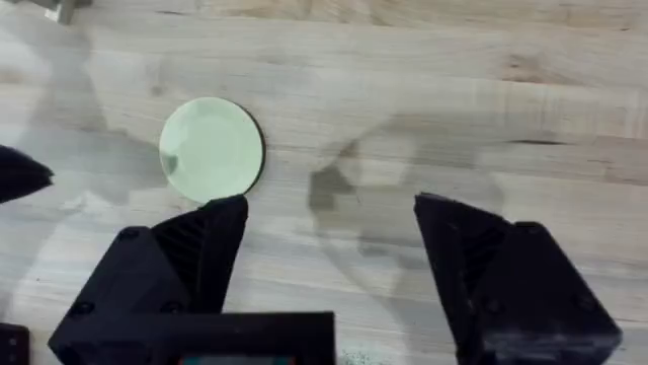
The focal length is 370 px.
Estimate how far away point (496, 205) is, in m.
0.379
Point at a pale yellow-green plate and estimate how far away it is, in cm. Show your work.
Location: (213, 147)
Edge pixels: (161, 160), (262, 135)
Span in the image = √((262 − 161)² + (160 − 135)²) = 104 px
Real span ≈ 11.8 cm
Distance from the camera = focal length × real span ÷ span in the image = 370 × 11.8 ÷ 104 = 42.0 cm
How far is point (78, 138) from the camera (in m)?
0.421
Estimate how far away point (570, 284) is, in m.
0.116
